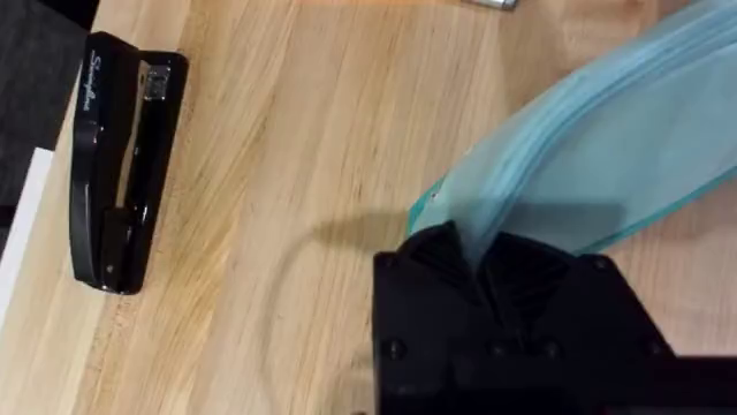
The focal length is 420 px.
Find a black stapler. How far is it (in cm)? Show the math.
Location: (131, 78)
Edge pixels: (91, 286), (138, 49)
Span in pixels = √((138 − 91)² + (286 − 49)²) = 242 px
Physical span ≈ 16.6 cm
Distance from the camera = focal length × physical span / span in pixels = 420 × 16.6 / 242 = 28.8 cm
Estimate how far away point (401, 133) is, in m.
0.286
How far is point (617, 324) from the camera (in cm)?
10.8
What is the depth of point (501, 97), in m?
0.274
